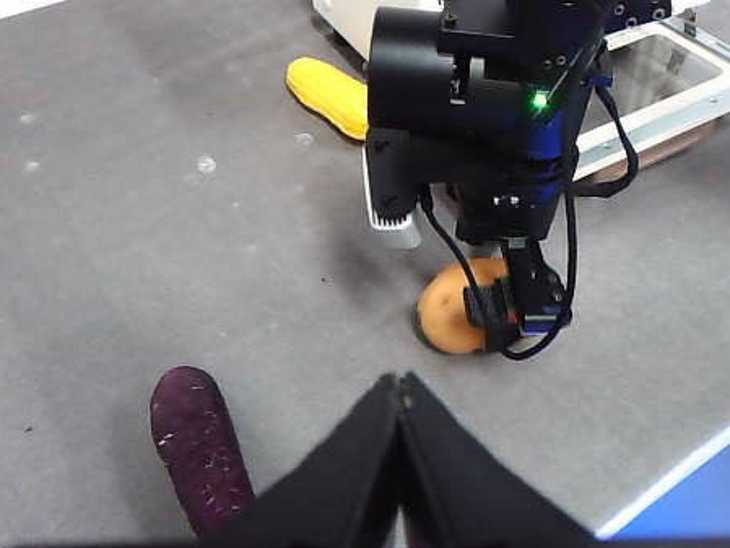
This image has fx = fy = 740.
From the fingertips, how would one move along the gripper's axes to arrive at the dark purple vegetable? (in millimetres) Roughly is fine. Spell it out. Left: one hundred fifteen millimetres; down: one hundred eighty-three millimetres; forward: two hundred fifty-two millimetres.
